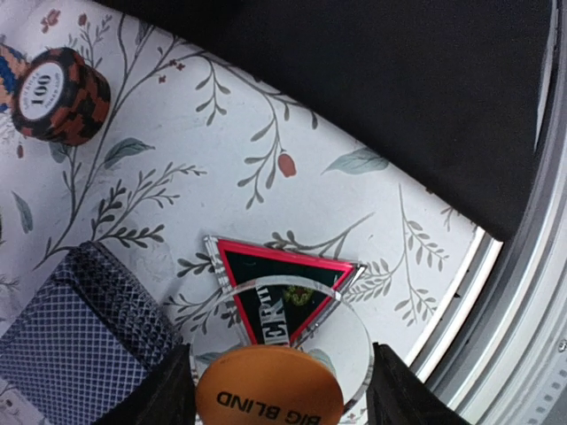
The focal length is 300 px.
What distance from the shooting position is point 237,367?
0.082 meters

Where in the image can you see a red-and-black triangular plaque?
(283, 283)

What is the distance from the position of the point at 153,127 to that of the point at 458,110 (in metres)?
0.145

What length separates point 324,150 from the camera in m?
0.130

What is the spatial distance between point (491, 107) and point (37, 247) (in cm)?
24.9

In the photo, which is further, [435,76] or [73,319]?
[435,76]

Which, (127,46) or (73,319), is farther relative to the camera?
(127,46)

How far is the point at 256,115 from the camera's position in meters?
0.129

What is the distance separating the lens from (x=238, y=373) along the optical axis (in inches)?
3.22

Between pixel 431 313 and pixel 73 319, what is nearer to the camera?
pixel 73 319

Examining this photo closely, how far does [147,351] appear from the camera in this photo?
10.8 cm

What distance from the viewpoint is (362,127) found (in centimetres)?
12.0

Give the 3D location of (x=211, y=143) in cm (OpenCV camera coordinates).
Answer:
(-3.0, -2.8, 12.8)

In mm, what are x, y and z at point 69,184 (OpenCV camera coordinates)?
(-105, -12, 125)

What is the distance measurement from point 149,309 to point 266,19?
140 millimetres

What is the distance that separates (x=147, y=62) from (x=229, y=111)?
51 mm

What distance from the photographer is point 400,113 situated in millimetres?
122

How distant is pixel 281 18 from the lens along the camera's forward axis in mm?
121
